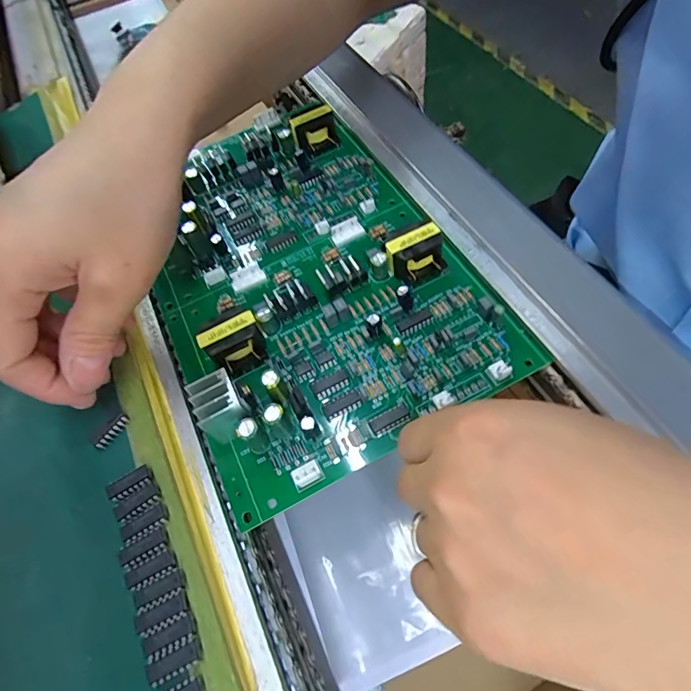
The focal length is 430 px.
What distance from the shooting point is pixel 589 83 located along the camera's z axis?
148.3cm

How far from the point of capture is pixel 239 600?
0.561ft

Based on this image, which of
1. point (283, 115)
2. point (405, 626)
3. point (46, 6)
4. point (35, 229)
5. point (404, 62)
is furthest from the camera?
point (404, 62)

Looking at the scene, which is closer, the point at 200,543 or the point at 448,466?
the point at 448,466

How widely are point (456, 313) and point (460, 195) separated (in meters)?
0.176

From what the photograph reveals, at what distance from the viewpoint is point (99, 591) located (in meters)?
0.172

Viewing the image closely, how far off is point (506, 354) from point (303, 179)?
172 mm

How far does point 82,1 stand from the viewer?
0.657 m

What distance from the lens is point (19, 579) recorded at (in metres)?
0.189

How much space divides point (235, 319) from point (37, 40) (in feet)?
1.364

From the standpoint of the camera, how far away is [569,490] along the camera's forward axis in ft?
0.363

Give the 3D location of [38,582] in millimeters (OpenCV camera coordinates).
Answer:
(-132, 102, 186)

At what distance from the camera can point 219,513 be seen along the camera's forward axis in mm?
188

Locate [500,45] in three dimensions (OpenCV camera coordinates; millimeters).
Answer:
(610, -1178, 1709)

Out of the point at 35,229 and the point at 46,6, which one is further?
the point at 46,6

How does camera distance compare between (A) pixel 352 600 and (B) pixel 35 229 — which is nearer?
(B) pixel 35 229

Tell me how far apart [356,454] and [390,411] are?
0.084 ft

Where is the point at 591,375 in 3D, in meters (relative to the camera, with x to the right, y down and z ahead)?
(0.141, 0.017, 0.249)

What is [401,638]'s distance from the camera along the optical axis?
0.239 m

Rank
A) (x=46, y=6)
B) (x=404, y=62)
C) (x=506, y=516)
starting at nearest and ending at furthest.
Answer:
(x=506, y=516)
(x=46, y=6)
(x=404, y=62)

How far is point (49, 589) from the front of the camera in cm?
18.4

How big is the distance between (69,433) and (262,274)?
0.413ft

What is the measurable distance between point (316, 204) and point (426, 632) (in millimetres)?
259
